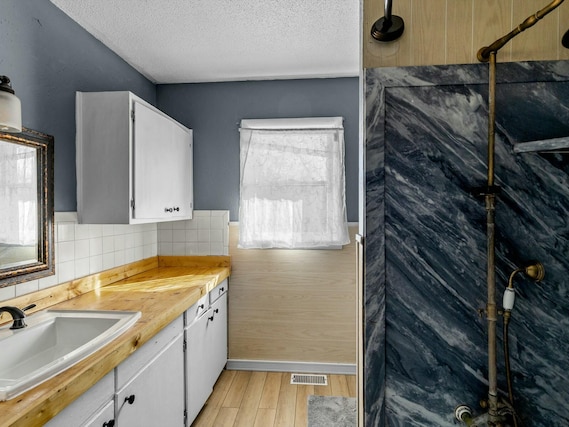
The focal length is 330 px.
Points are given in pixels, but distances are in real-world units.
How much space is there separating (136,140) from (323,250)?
165cm

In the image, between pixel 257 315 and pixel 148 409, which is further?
pixel 257 315

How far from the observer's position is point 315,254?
9.27 feet

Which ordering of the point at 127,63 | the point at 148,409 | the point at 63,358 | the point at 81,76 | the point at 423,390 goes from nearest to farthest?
the point at 63,358 < the point at 423,390 < the point at 148,409 < the point at 81,76 < the point at 127,63

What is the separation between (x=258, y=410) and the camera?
230 cm

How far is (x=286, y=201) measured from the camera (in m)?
2.79

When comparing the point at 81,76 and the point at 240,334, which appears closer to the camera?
the point at 81,76

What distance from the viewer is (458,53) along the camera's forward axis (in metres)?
1.25

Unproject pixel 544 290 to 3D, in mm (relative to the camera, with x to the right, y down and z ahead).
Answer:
(960, 284, 1213)

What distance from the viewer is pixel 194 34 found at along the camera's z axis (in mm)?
2163

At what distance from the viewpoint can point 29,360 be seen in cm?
139

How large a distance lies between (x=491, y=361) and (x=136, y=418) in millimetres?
1407

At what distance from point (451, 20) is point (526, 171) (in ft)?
2.08

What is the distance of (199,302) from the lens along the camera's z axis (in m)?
2.20

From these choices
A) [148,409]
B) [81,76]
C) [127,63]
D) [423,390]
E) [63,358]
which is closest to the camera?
[63,358]

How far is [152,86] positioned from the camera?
2956 mm

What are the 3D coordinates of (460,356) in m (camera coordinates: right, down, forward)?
(0.66, 0.54, 1.24)

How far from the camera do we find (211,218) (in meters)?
2.94

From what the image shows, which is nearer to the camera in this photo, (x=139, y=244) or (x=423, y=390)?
(x=423, y=390)

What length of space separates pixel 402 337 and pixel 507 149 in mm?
807

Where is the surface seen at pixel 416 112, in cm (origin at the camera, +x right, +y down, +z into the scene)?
(50, -38, 125)

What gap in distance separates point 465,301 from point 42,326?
1790 millimetres

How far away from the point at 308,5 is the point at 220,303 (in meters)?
2.17
